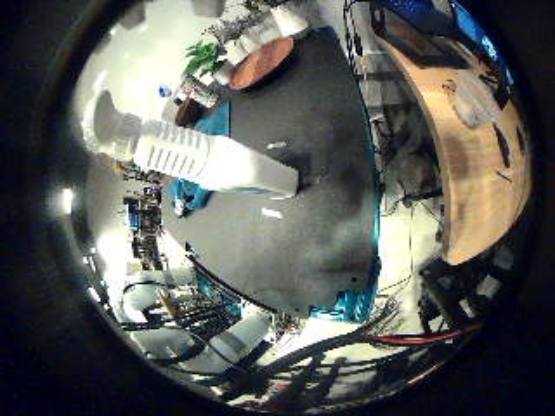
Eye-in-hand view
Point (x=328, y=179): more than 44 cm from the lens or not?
nope
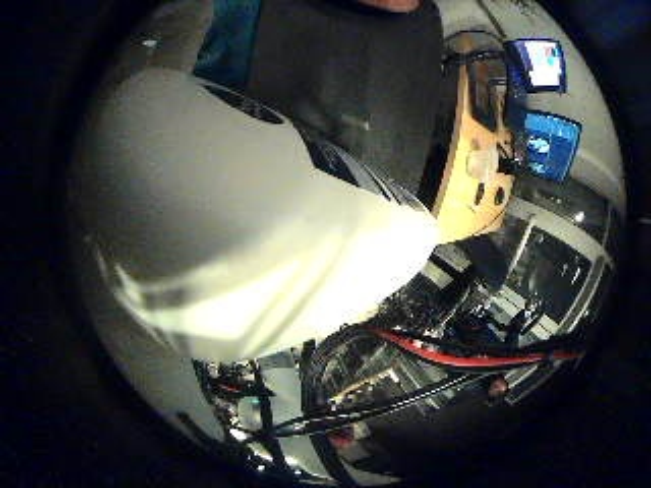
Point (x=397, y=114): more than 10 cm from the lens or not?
yep
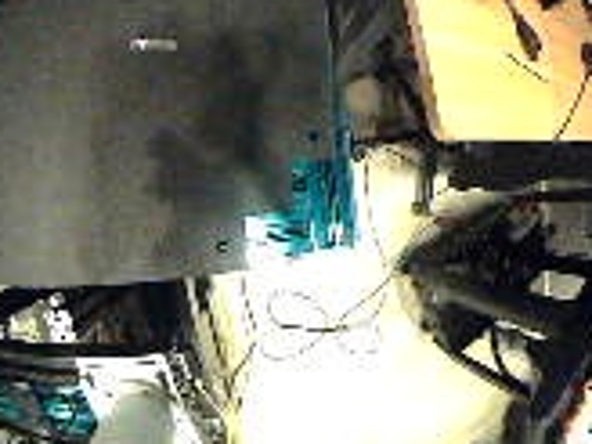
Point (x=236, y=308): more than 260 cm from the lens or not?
nope
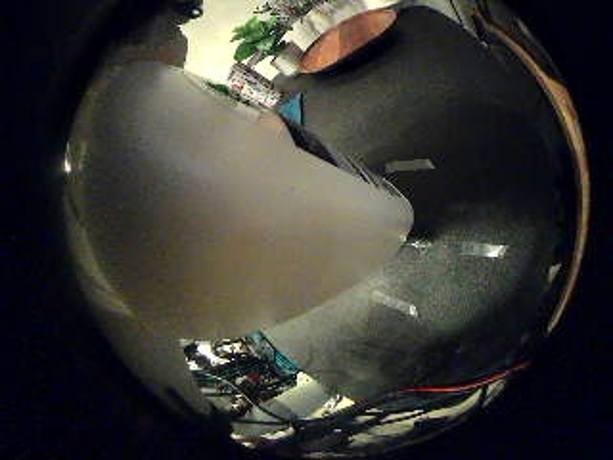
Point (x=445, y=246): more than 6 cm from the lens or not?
yep
